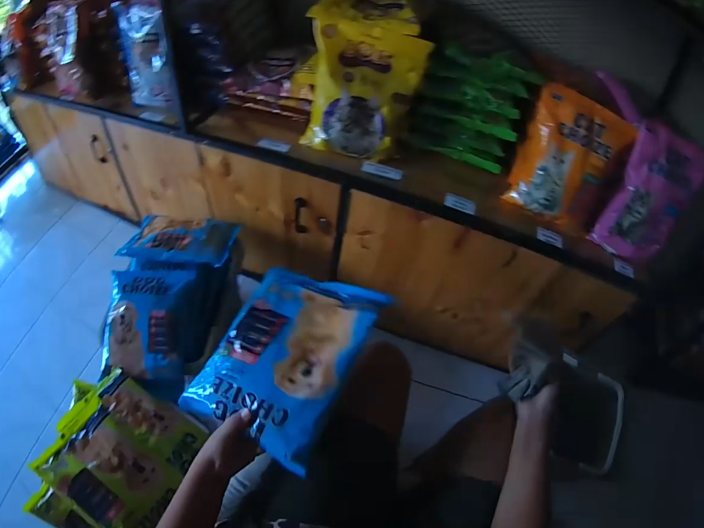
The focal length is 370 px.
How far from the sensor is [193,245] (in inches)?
32.76

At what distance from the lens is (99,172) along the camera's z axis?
1.073 metres

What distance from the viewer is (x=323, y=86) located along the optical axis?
620 millimetres

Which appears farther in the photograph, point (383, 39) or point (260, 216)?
point (260, 216)

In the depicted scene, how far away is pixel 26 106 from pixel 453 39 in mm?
1527

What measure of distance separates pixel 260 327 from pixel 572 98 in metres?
0.652

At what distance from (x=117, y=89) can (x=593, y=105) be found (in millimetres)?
1128

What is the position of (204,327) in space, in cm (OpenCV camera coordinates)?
(-34.2, 15.6, 81.3)

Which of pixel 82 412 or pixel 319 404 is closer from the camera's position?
pixel 319 404

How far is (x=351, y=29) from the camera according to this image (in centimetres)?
55.5

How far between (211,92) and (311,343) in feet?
2.189

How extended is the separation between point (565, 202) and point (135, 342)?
3.040 ft

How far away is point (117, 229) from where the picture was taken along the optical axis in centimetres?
118.4

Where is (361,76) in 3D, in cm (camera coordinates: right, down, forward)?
(2.5, -33.5, 60.4)

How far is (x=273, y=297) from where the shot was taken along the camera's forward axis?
0.558 metres

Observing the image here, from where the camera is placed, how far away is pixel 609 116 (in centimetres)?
50.7

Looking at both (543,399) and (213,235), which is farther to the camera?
(213,235)

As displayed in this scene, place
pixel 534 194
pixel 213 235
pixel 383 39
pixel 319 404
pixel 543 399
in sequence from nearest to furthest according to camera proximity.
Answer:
1. pixel 319 404
2. pixel 543 399
3. pixel 383 39
4. pixel 534 194
5. pixel 213 235

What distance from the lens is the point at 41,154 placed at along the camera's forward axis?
3.975ft

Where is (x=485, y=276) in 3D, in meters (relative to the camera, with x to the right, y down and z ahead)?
(0.299, 0.032, 0.788)

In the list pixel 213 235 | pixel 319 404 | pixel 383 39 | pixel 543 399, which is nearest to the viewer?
pixel 319 404

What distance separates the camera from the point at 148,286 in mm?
734

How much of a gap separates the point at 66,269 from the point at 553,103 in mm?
1557
